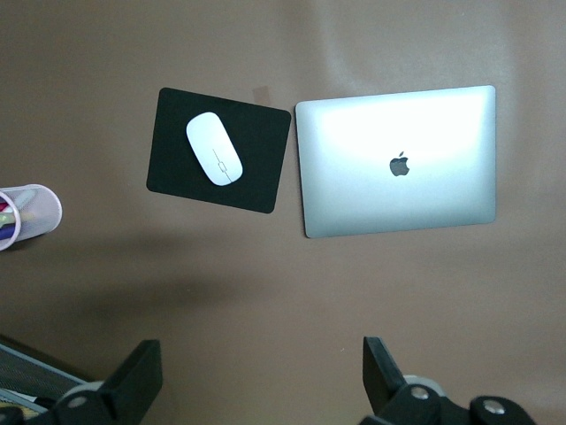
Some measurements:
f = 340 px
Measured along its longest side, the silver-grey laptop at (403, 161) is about 30.3cm.
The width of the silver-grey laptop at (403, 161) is 20.9cm.
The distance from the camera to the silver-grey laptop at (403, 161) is 52.8cm.
